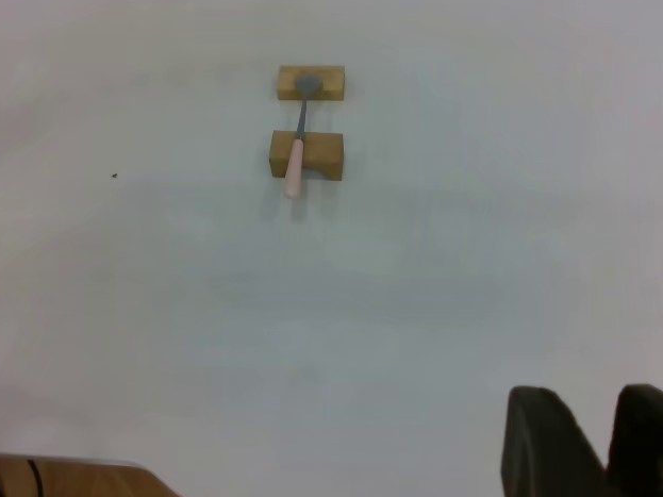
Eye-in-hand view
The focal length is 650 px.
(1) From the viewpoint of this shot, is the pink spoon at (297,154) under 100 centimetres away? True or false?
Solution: true
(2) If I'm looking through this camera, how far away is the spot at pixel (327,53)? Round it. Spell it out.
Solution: sixty-four centimetres
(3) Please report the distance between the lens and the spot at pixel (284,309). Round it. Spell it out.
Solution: fifty-one centimetres
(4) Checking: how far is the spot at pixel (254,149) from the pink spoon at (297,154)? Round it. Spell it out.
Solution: six centimetres
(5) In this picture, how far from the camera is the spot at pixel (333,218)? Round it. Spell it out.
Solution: fifty-five centimetres
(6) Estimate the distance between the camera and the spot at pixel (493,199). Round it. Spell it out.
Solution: fifty-five centimetres
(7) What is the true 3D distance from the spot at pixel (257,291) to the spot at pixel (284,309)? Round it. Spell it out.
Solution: three centimetres
